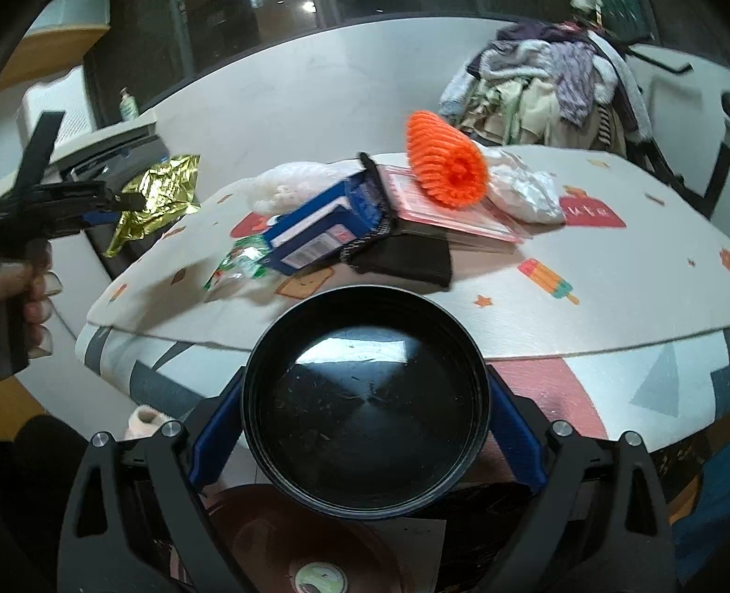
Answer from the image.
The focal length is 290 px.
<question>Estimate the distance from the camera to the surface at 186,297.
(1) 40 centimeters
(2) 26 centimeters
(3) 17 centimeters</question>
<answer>2</answer>
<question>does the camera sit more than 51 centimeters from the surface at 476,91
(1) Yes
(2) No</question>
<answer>1</answer>
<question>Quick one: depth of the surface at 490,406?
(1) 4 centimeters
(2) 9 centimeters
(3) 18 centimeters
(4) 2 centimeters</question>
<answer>2</answer>
